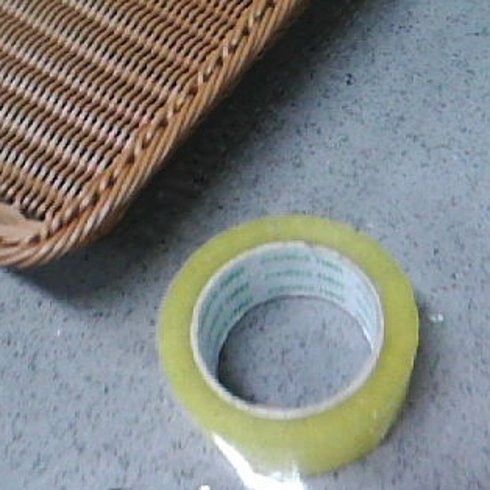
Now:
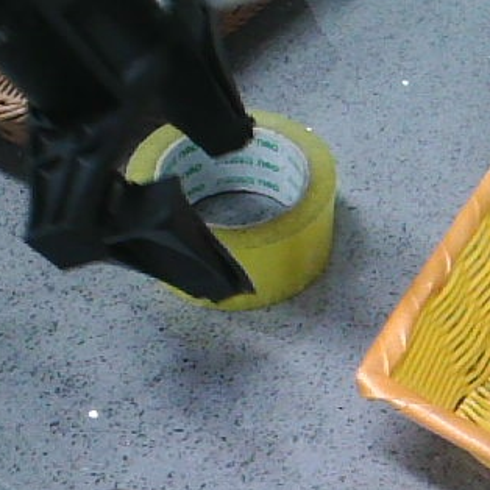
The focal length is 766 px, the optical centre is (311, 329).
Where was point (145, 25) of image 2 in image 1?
moved
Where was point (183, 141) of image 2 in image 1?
[224, 268]
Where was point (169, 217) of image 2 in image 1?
moved
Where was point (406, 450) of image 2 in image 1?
out of view
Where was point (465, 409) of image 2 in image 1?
out of view
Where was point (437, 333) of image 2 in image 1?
out of view
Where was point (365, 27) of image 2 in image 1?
[451, 18]
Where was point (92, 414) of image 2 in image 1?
out of view
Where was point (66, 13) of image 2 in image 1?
moved
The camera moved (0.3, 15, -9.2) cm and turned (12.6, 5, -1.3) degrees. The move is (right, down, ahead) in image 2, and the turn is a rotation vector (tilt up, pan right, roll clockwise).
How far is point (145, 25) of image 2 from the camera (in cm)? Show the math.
Same point in image 1: it moved, so can't triangulate
Depth by eye ~ 25.0 cm
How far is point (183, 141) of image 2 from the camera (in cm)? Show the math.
Same point in image 1: (224, 268)
Lens distortion: small
Corrected for the turn = (224, 268) rotated by (-12.6, -5, 1.3) degrees = (154, 435)
Disparity in y = 435 - 141 = 294 px
Pixels from centre = 435 - 329 = 106 px
Depth = (focal length * move down - pixels from centre * move ahead) / disparity = (766 * 15 - 106 * (-9.2)) / 294 = (11490 - (-975.2)) / 294 = 12465.2 / 294 = 42.4 cm
